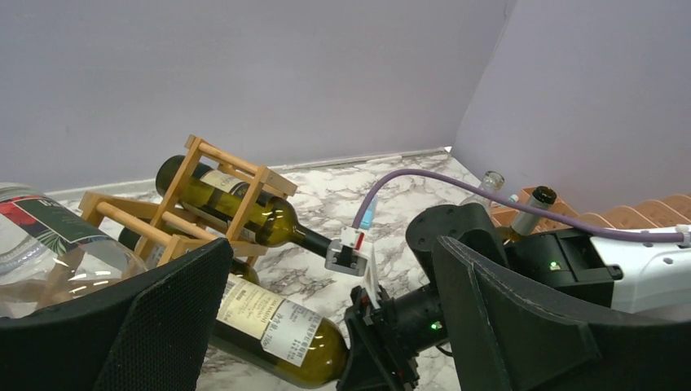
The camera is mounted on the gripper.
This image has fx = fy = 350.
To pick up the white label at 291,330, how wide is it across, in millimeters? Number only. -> 45
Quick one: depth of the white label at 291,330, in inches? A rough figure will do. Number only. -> 14
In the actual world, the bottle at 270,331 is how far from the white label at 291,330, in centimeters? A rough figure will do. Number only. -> 2
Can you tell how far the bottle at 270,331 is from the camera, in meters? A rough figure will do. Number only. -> 0.35
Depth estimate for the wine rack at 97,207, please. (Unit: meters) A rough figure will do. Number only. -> 0.37
